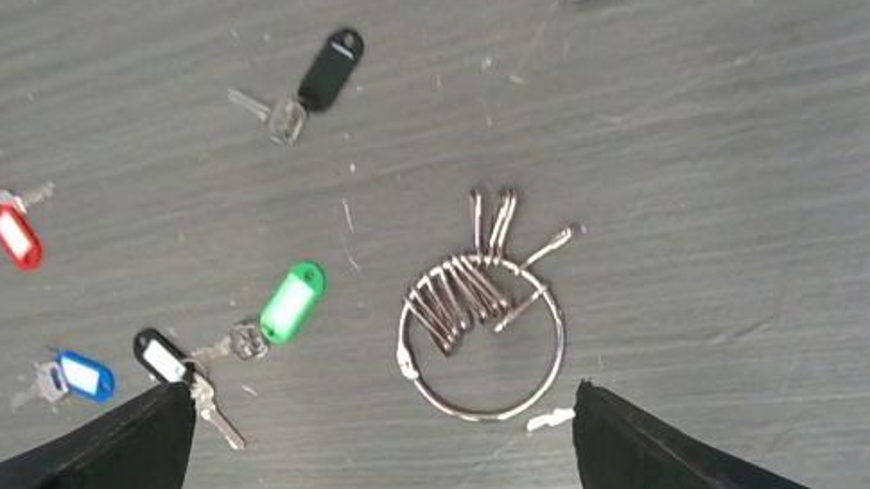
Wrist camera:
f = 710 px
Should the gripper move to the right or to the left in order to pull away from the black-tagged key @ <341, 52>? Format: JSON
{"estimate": "right"}
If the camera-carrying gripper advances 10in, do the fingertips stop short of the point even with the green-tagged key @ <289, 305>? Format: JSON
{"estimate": false}
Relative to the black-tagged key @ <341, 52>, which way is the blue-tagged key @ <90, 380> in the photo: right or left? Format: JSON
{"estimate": "left"}
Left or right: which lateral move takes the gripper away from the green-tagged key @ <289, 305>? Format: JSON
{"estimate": "right"}
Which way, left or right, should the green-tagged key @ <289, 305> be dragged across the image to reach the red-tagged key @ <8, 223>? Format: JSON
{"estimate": "left"}
